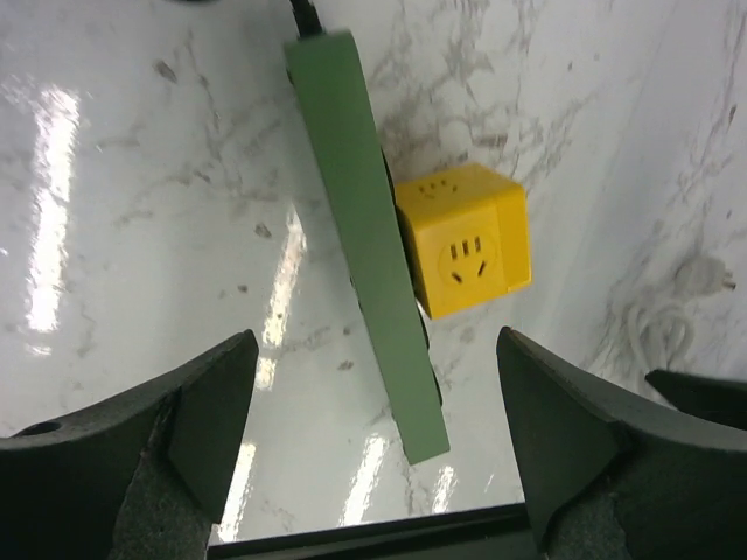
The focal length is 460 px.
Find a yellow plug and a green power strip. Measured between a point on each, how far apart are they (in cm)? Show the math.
Yellow plug: pixel (465, 212), depth: about 21.5 cm
Green power strip: pixel (325, 70), depth: about 17.2 cm
Offset across the image: about 7.7 cm
Depth offset = 21.5 - 17.2 = 4.3 cm
Total distance = sqrt(offset across the image^2 + depth offset^2) = sqrt(7.7^2 + 4.3^2) = 8.8 cm
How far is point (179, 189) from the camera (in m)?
0.219
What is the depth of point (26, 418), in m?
0.226
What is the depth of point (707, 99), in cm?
35.1
